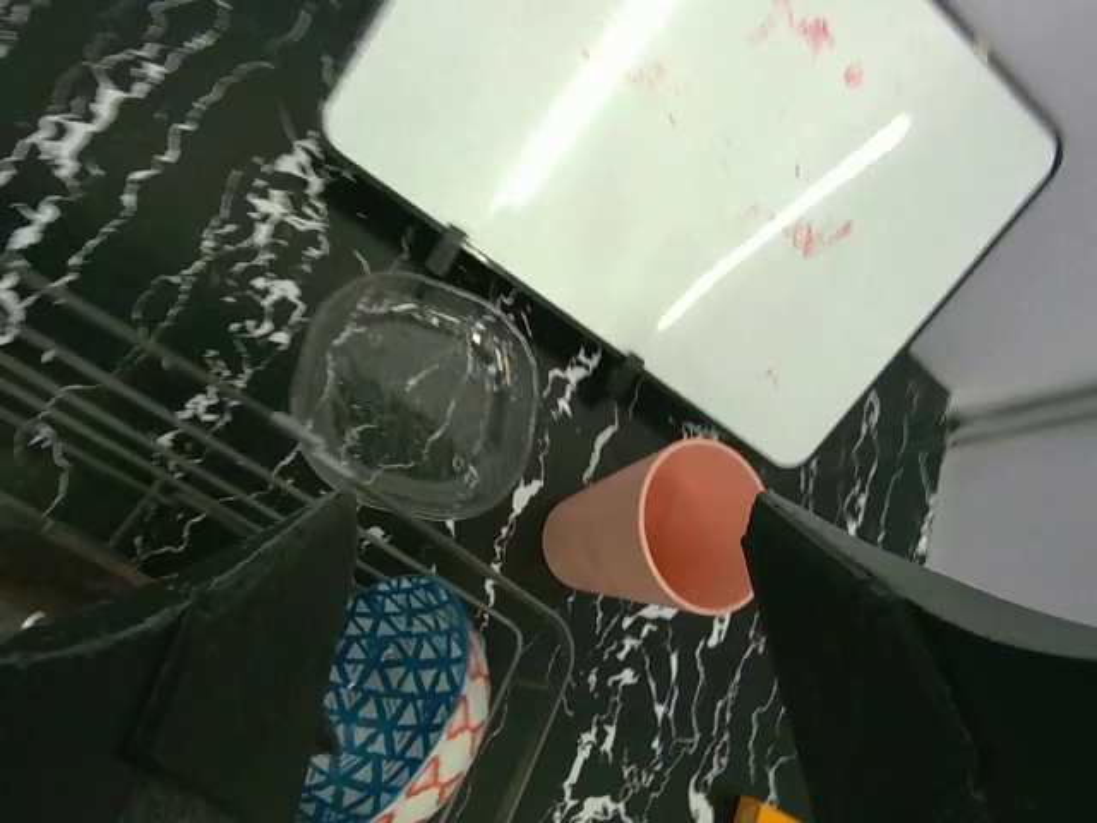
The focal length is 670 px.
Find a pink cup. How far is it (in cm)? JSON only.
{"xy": [664, 527], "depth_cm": 40.0}
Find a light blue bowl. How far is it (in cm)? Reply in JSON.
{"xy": [405, 647], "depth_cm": 31.0}
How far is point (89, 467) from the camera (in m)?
0.33
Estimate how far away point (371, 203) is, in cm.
42.9
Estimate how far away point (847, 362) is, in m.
0.49
